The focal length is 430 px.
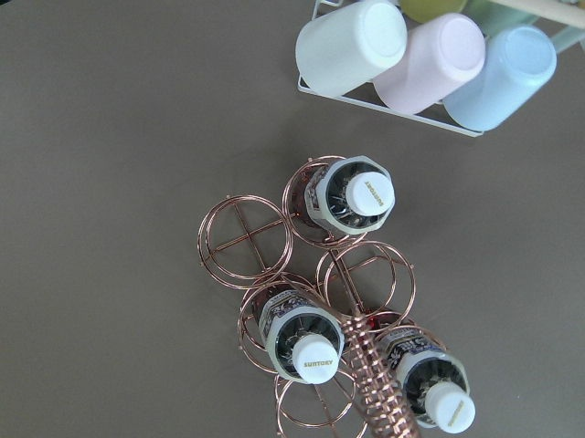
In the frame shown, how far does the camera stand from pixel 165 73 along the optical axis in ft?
1.637

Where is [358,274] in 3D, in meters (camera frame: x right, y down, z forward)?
(0.079, 0.064, 0.512)

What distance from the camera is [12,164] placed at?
19.29 inches

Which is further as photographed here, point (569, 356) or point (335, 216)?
point (569, 356)

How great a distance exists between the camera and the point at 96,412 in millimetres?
495

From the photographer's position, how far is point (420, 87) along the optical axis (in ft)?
1.199

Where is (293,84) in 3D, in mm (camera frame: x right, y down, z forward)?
(1, -164, 507)

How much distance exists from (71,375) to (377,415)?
35.6 cm

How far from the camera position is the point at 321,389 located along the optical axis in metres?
0.510

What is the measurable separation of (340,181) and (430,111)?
0.760 feet

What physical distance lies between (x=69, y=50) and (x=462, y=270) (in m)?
0.535

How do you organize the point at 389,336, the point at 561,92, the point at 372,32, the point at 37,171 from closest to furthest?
the point at 372,32
the point at 389,336
the point at 37,171
the point at 561,92

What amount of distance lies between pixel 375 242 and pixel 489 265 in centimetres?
14.8

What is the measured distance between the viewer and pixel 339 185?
348 millimetres

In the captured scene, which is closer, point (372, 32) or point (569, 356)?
point (372, 32)

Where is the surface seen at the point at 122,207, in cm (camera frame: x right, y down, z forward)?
(-20.0, -1.6, 49.7)

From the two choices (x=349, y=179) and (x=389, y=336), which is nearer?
(x=349, y=179)

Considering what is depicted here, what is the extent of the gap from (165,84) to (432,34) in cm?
30.7

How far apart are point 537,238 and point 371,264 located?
209 millimetres

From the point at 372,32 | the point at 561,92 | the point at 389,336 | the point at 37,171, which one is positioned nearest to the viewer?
the point at 372,32

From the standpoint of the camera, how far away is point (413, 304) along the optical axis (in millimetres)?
517

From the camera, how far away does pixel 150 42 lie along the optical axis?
19.59 inches

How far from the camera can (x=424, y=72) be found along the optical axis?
350 millimetres
